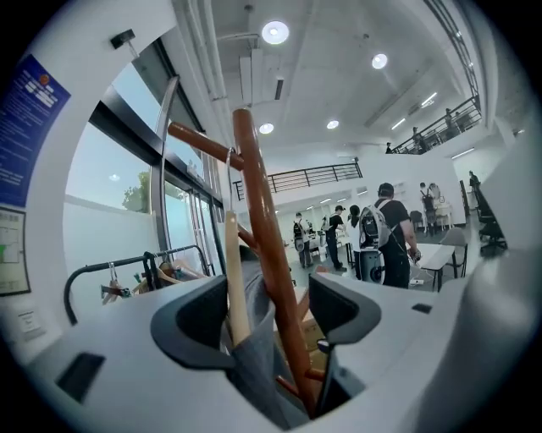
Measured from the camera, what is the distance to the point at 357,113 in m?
3.84

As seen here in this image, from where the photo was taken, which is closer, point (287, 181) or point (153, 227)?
point (153, 227)

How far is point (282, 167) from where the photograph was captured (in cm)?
536.2

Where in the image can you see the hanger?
(235, 279)

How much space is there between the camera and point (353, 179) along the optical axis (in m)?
5.28

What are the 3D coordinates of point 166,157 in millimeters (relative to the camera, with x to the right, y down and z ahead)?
(-1173, -639, 1148)

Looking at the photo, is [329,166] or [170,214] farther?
[329,166]

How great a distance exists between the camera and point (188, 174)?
168.0 centimetres

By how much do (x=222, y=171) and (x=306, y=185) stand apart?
3.43 meters

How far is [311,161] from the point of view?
537.4 centimetres

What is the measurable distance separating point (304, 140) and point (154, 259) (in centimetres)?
636.4

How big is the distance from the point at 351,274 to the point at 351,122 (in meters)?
6.03

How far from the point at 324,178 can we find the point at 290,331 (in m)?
5.99

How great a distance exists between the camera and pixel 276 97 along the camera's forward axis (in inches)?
102.24

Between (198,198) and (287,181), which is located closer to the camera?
(198,198)

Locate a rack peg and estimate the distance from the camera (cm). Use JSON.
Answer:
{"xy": [199, 139], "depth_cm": 11.0}

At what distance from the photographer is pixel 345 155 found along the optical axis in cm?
537.1

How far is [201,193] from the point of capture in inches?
86.85

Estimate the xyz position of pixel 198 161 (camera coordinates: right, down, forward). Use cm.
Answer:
(-164.5, -120.4, 261.8)
